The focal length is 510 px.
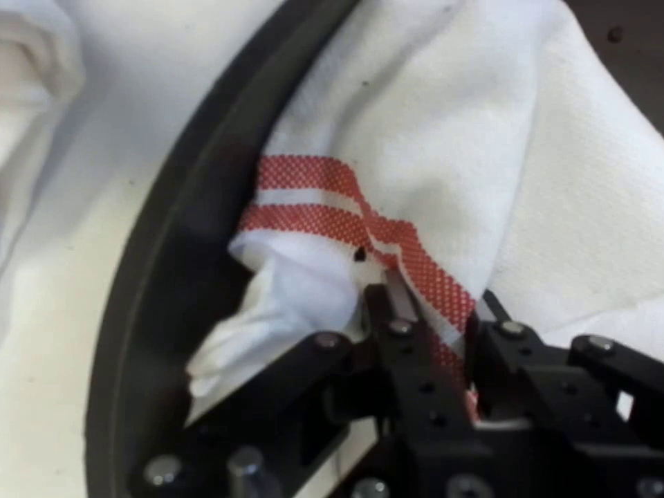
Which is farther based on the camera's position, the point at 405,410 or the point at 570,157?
the point at 570,157

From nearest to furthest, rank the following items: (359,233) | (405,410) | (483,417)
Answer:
(405,410) < (483,417) < (359,233)

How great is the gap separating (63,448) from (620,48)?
23.1 centimetres

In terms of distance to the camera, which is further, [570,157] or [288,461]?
[570,157]

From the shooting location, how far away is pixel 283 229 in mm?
161

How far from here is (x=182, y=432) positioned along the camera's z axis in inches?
3.66

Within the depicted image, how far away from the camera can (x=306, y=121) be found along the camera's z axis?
0.514ft

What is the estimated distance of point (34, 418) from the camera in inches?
6.84

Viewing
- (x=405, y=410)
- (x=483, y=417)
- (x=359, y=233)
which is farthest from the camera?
(x=359, y=233)

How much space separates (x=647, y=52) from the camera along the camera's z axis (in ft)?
0.54

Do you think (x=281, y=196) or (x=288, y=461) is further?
(x=281, y=196)

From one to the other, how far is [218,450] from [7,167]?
0.357ft

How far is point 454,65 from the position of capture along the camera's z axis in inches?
5.67

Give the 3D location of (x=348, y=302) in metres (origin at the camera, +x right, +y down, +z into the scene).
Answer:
(0.005, 0.017, 0.162)

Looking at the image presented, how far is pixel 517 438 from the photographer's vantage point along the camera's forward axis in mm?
94

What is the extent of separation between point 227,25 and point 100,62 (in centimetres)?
3.9

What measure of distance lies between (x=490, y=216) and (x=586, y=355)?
4.8cm

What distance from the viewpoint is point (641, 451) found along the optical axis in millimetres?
80

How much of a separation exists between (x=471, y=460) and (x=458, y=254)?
3.06 inches

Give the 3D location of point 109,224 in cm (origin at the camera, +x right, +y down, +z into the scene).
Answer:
(-7.1, -0.8, 16.1)

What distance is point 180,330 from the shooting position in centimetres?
16.1

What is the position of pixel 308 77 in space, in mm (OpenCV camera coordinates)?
(-7, -52, 153)

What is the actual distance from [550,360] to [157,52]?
0.445 ft
